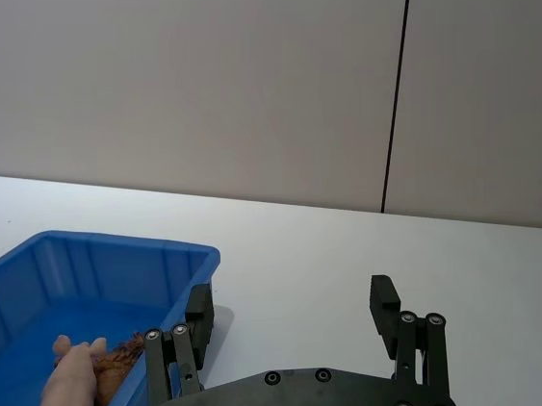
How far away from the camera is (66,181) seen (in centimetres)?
65.3

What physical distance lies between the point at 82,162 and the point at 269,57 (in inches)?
14.18

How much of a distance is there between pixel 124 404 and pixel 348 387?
0.140 m

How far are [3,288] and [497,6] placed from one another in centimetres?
56.1

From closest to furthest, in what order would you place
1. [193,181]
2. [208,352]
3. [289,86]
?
[208,352]
[289,86]
[193,181]

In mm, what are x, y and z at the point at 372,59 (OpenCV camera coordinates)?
(127, -181, 466)

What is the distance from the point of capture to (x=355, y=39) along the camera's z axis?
462 millimetres

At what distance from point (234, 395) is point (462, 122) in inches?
18.43

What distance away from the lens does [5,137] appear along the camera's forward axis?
0.639m

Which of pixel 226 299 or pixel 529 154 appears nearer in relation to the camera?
pixel 226 299

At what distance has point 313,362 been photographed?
0.310 meters

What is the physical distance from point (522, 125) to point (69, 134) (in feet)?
2.140

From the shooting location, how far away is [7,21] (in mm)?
547

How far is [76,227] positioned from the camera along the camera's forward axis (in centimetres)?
51.1

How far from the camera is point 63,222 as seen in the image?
521 mm

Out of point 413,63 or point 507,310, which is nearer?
point 507,310

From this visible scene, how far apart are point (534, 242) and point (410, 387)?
44.8 centimetres

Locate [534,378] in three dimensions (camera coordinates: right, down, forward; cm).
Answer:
(20.4, 13.6, 28.9)

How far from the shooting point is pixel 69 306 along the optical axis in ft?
1.195

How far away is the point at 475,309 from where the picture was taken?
36.0 centimetres

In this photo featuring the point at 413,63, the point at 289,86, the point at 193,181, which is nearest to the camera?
the point at 413,63

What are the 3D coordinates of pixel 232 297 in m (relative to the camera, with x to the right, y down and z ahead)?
(-0.038, 0.094, 0.382)

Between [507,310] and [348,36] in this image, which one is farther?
[348,36]
